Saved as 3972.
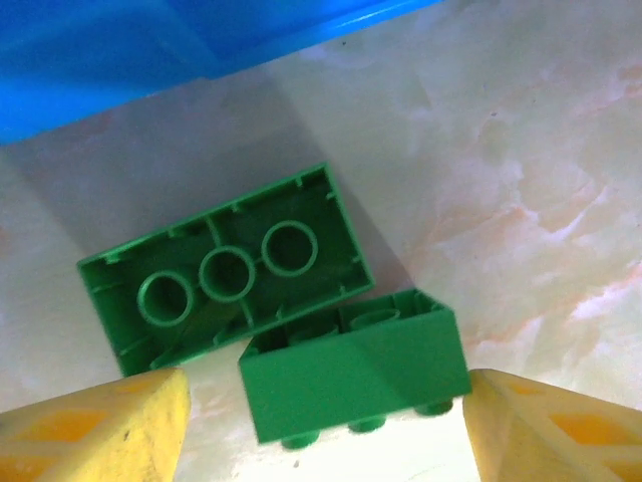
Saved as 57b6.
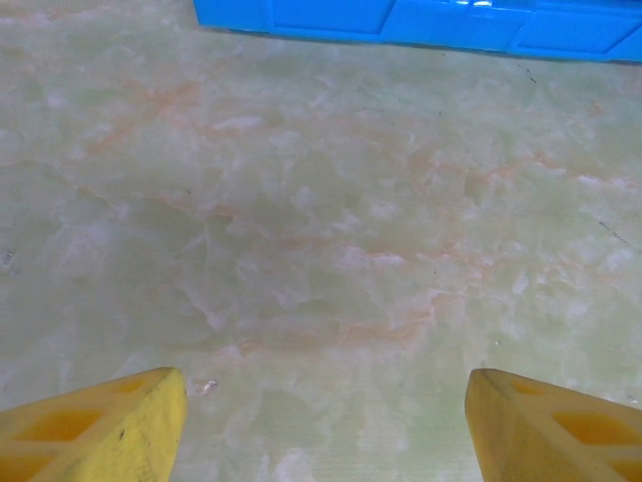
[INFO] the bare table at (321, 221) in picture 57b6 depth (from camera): 234 mm
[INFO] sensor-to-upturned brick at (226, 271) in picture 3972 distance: 105 mm
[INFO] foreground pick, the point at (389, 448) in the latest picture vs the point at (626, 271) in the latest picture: the point at (389, 448) in the latest picture
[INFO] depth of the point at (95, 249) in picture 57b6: 215 mm
